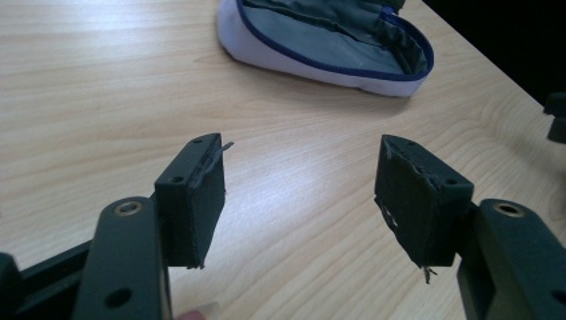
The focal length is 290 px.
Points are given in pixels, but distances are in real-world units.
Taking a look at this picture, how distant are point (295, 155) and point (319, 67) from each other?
0.076 metres

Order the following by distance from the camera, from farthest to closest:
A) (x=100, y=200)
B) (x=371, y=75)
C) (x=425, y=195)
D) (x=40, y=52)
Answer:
1. (x=371, y=75)
2. (x=40, y=52)
3. (x=100, y=200)
4. (x=425, y=195)

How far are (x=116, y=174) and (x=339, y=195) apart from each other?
0.483 feet

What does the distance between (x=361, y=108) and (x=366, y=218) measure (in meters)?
0.116

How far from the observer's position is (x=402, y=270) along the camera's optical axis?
7.79 inches

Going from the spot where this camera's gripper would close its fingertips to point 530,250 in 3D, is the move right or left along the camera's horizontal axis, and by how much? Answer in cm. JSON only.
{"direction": "right", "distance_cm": 4.5}

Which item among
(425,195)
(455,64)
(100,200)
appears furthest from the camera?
(455,64)

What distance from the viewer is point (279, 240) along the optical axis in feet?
0.587

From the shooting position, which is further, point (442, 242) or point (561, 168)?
point (561, 168)

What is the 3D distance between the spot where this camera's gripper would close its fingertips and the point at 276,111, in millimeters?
137

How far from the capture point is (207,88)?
22.7 cm

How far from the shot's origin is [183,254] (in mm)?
81

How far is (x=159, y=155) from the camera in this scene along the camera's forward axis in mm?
182

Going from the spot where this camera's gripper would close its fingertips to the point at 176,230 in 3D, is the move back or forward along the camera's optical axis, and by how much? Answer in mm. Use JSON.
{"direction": "back", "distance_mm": 30}

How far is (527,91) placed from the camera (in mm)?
512

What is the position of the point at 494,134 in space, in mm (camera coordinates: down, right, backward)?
(-32, 256, -348)

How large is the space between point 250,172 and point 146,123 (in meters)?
0.076

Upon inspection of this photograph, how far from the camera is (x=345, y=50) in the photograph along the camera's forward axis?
31.5 centimetres

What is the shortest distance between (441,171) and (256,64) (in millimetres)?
197

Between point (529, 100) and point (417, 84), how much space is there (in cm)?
29.7

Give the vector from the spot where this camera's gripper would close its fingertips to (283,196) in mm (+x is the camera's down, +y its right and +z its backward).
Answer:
(29, -4, -90)

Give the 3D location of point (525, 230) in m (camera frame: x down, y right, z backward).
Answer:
(0.015, 0.053, -0.063)

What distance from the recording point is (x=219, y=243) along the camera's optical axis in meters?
0.166

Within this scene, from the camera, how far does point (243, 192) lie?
0.619 feet

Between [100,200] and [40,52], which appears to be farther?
[40,52]

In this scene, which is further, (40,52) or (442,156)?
(442,156)

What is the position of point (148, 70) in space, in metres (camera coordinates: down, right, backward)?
(-0.068, -0.101, -0.217)
